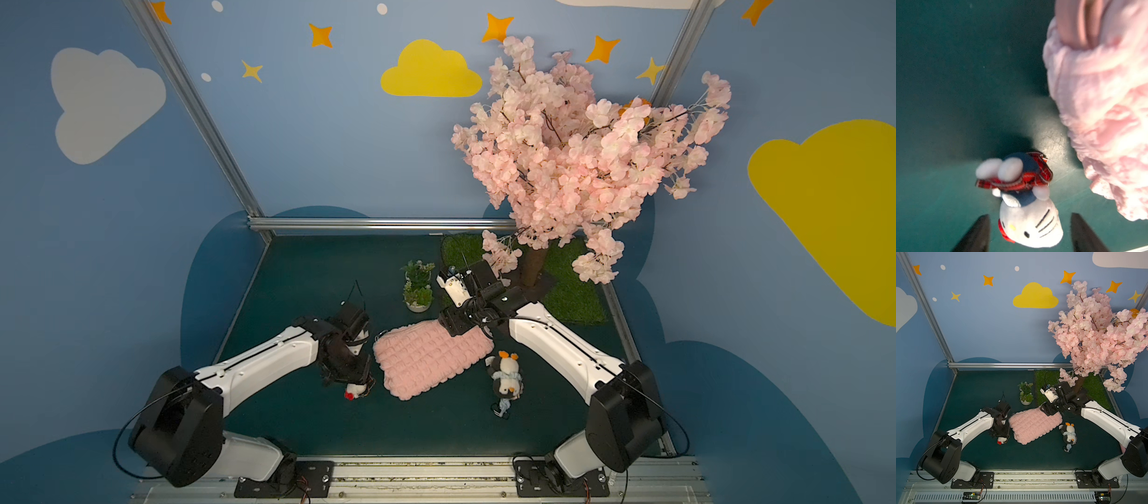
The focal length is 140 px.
Question: What's the range from the camera to the small white cat toy @ column 1021, row 201 (cm)? A rough figure will do. Just the number.
Answer: 11

